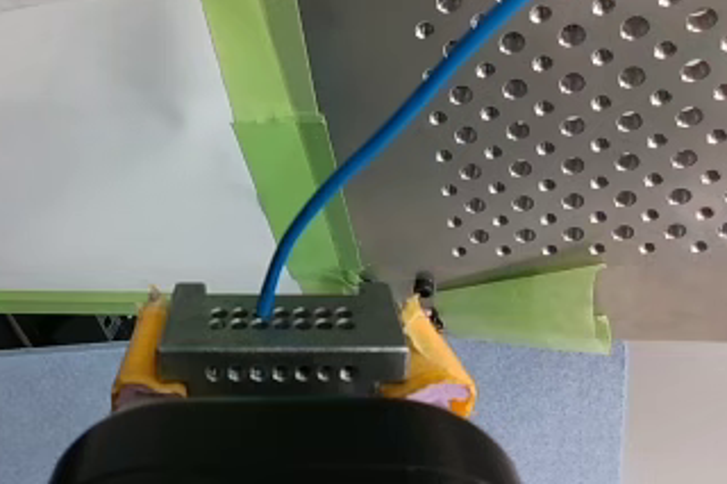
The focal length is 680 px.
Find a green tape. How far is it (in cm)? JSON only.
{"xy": [532, 310], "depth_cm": 34.7}
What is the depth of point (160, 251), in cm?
40.2
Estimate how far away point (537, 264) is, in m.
0.33
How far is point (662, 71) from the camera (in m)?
0.25
